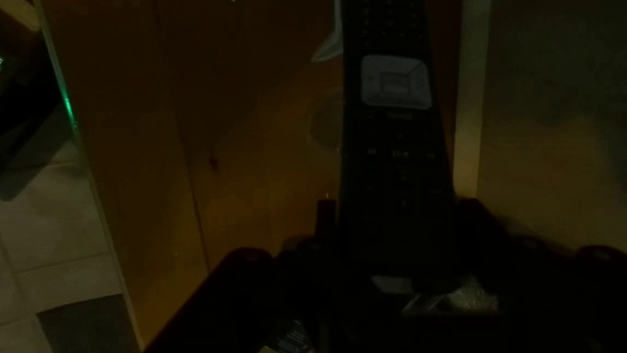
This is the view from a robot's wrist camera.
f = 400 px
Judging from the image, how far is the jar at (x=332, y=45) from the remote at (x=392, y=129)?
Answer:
roughly 24.7 cm
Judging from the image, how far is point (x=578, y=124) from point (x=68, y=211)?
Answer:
roughly 133.4 cm
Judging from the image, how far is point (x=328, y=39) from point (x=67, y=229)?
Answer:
roughly 119.4 cm
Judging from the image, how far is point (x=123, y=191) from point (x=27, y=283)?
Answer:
roughly 118.7 cm
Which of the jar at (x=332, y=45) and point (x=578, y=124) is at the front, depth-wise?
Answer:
point (x=578, y=124)
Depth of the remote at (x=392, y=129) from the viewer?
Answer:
roughly 17.1 cm
